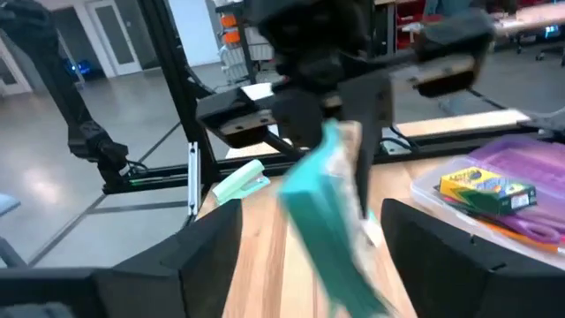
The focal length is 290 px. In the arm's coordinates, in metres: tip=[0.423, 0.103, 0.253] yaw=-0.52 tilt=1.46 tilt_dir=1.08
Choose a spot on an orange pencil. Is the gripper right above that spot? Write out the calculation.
Orange pencil: at (548, 247)
Going straight down, the gripper lands at: (312, 215)
Gap right in the image ≈ 0.276 m
Gap up in the image ≈ 0.176 m (measured parallel to the ground, though from here the point appears below the landing spot)
Image right, in the arm's axes = (cos(yaw), sin(yaw)) = (cos(-0.52), sin(-0.52)) = (0.868, -0.497)
Image up, in the arm's axes = (-sin(yaw), cos(yaw)) = (0.497, 0.868)
Move = gap right · image right + gap up · image up = 0.276 · (0.868, -0.497) + 0.176 · (0.497, 0.868) = (0.327, 0.016) m
Goal = tip + move = (0.423, 0.103) + (0.327, 0.016) = (0.750, 0.119) m
Length of the move = √(0.327² + 0.016²) = 0.327 m
Lined up (within 0.02 m)? 0.327 ≥ 0.02, so no
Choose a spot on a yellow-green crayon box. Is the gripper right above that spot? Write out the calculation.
Yellow-green crayon box: at (495, 195)
Going straight down, the gripper lands at: (312, 215)
Gap right in the image ≈ 0.249 m
Gap up in the image ≈ 0.242 m
Image right, in the arm's axes = (cos(yaw), sin(yaw)) = (cos(-0.52), sin(-0.52)) = (0.868, -0.497)
Image up, in the arm's axes = (-sin(yaw), cos(yaw)) = (0.497, 0.868)
Move = gap right · image right + gap up · image up = 0.249 · (0.868, -0.497) + 0.242 · (0.497, 0.868) = (0.336, 0.086) m
Goal = tip + move = (0.423, 0.103) + (0.336, 0.086) = (0.759, 0.189) m
Length of the move = √(0.336² + 0.086²) = 0.347 m
Lined up (within 0.02 m)? 0.347 ≥ 0.02, so no
